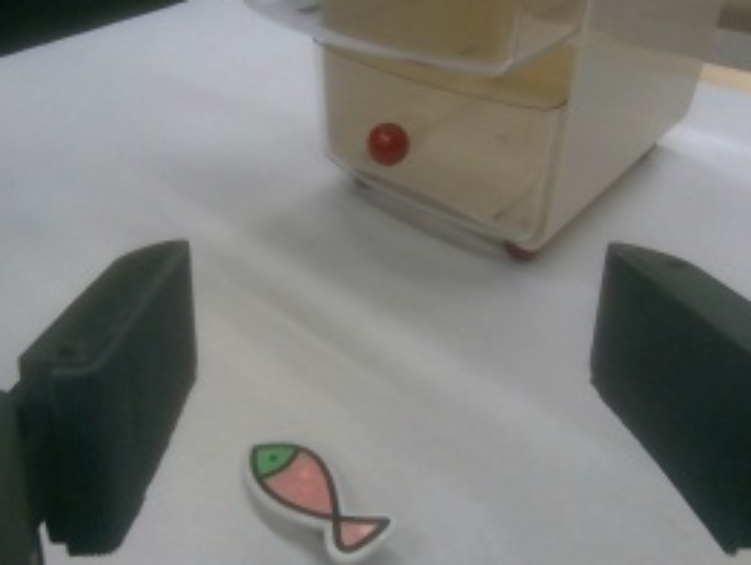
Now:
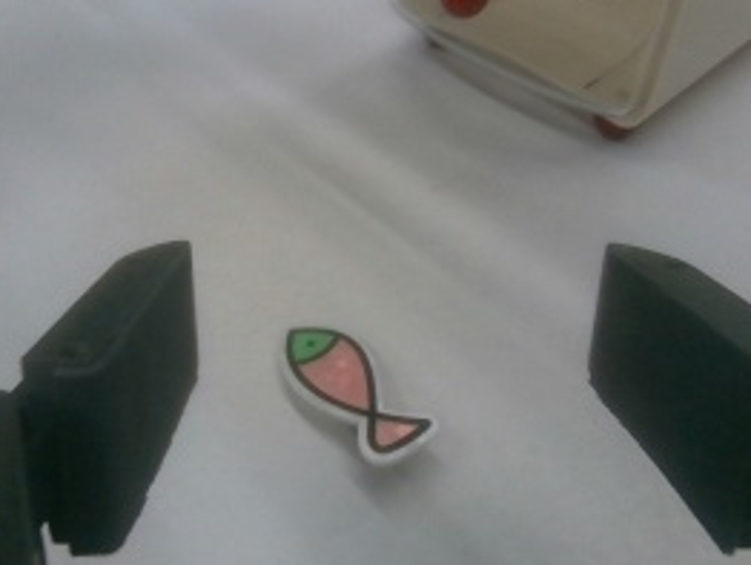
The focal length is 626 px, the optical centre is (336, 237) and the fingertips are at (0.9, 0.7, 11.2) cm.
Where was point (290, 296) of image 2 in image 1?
[251, 416]
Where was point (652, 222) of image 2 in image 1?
[561, 328]
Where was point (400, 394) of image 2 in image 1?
[358, 499]
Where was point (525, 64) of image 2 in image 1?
[443, 201]
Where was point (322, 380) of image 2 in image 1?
[287, 490]
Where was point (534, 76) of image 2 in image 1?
[451, 210]
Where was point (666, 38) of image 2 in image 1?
[553, 178]
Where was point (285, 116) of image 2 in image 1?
[232, 250]
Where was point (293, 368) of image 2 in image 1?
[259, 482]
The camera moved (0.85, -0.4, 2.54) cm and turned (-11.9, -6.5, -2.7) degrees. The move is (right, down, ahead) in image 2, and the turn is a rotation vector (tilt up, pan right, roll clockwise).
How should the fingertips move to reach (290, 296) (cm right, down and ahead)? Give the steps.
Same point in image 1: (251, 416)
Lens distortion: small
Without the rotation = (251, 416) rotated by (11.9, 6.5, 2.7) degrees = (320, 278)
Disparity in x = 320 − 290 = 30 px
Pixels from centre = 320 − 336 = -16 px
Depth = (focal length × move right − pixels from centre × move ahead) ÷ disparity = (626 × 0.85 − (-16) × 2.54) ÷ 30 = (532.1 − (-40.64)) ÷ 30 = 572.74 ÷ 30 = 19.1 cm
Right of the camera = (x − centre x) × depth ÷ focal length = (290 − 336) × 19.1 ÷ 626 = -1.4 cm
Down from the camera = (y − centre y) × depth ÷ focal length = (296 − 237) × 19.1 ÷ 626 = 1.8 cm
Offset = (right, down, depth) − fingertips = (-1.4, 1.8, 19.1) − (0.9, 0.7, 11.2) = (-2.3, 1.1, 7.9) cm
Between the fingers? no
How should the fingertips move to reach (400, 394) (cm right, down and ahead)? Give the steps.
Same point in image 1: (358, 499)
Lens distortion: small
Without the rotation = (358, 499) rotated by (11.9, 6.5, 2.7) degrees = (418, 360)
Disparity in y = 360 − 394 = -34 px
Pixels from centre = 360 − 237 = 123 px
Depth = (focal length × move down − pixels from centre × move ahead) ÷ disparity = (626 × (-0.4) − 123 × 2.54) ÷ (-34) = (-250.4 − 312.42) ÷ (-34) = -562.82 ÷ (-34) = 16.6 cm
Right of the camera = (x − centre x) × depth ÷ focal length = (400 − 336) × 16.6 ÷ 626 = 1.7 cm
Down from the camera = (y − centre y) × depth ÷ focal length = (394 − 237) × 16.6 ÷ 626 = 4.2 cm
Offset = (right, down, depth) − fingertips = (1.7, 4.2, 16.6) − (0.9, 0.7, 11.2) = (0.8, 3.5, 5.4) cm
Between the fingers? no
